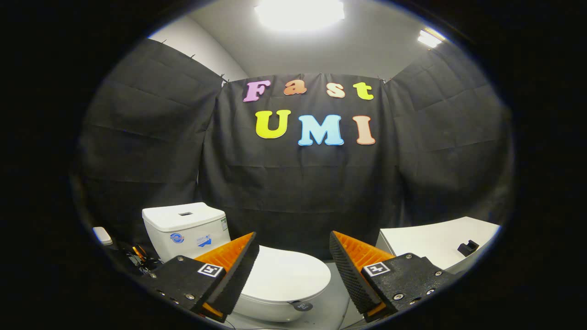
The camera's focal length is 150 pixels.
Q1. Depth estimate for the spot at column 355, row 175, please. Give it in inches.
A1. It's roughly 44.3 in from the lens.

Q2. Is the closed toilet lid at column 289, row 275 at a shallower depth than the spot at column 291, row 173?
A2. yes

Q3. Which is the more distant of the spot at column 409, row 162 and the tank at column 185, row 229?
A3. The spot at column 409, row 162 is further.

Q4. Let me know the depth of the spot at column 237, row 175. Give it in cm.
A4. Roughly 119.0 cm.

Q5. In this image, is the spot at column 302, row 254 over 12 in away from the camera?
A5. yes

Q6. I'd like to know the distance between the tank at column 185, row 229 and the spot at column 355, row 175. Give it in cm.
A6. Around 113.7 cm.

